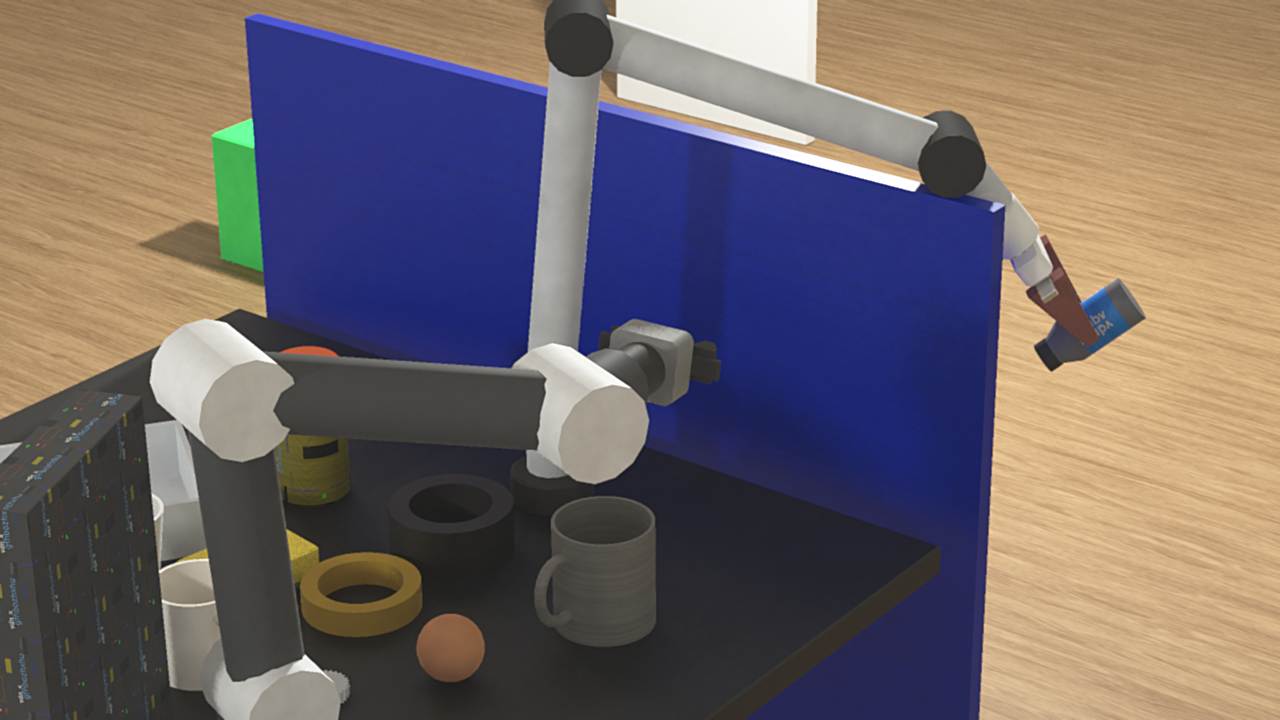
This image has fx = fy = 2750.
Could you tell me the width of the ball, in centimetres? Leave out the unit. -> 6
Width of the mug at column 600, row 572 please. I need it in centimetres. Leave out the unit. -> 10
Checking: how far is the mug at column 600, row 572 from my camera right now, in centimetres? Leave out the unit. -> 233
